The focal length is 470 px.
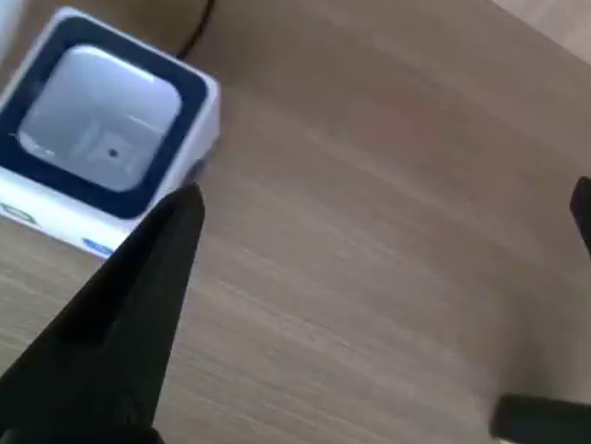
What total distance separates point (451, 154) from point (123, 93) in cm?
24.2

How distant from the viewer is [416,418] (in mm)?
310

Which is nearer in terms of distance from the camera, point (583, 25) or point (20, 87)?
point (20, 87)

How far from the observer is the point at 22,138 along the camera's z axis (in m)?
0.241

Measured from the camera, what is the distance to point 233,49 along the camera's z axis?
34.6 cm

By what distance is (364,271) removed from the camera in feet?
1.075

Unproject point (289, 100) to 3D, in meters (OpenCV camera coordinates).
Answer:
(-0.003, -0.090, 0.347)

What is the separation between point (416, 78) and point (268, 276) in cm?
20.4

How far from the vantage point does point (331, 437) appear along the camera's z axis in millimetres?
297

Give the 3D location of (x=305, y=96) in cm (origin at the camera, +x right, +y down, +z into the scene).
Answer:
(0.8, -9.4, 35.1)

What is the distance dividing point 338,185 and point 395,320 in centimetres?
10.4

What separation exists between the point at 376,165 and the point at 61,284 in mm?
220

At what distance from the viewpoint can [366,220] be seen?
0.337 meters

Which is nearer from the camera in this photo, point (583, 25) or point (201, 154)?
point (201, 154)

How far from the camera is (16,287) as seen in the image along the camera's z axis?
0.283m

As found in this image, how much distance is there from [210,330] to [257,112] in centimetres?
15.3

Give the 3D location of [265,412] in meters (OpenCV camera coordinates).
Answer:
(-0.018, 0.118, 0.293)

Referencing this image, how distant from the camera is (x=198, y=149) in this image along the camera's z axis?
265mm

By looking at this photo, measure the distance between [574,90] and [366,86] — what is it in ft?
0.692

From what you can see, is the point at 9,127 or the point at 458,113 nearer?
the point at 9,127

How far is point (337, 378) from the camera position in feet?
1.005
